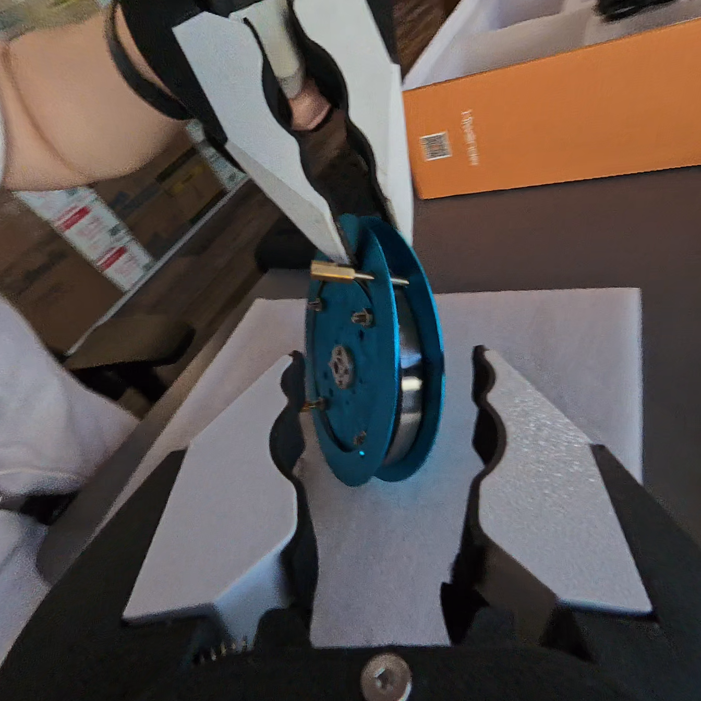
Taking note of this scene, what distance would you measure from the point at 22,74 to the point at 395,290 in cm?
35.5

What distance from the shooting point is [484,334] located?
0.245 m

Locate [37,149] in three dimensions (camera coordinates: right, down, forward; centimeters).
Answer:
(-23.6, -15.0, 37.0)

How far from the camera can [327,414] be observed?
0.187m

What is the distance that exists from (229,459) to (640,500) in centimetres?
8.2

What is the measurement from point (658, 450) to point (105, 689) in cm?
19.7

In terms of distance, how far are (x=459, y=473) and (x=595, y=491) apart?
0.121 m

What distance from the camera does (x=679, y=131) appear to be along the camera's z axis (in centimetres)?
26.6

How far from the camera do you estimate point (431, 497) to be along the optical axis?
18.7 cm

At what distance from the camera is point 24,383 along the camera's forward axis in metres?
0.316

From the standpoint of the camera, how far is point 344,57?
16.1cm

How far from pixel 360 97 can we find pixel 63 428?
0.306 metres

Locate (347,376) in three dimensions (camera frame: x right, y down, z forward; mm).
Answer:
(0, 12, 170)

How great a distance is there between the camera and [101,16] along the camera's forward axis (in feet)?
1.010

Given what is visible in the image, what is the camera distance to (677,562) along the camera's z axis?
0.194 feet

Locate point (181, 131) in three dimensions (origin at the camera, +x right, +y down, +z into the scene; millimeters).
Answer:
(-948, -1241, 2706)

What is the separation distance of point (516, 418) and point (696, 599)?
0.047 m

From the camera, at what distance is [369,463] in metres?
0.154
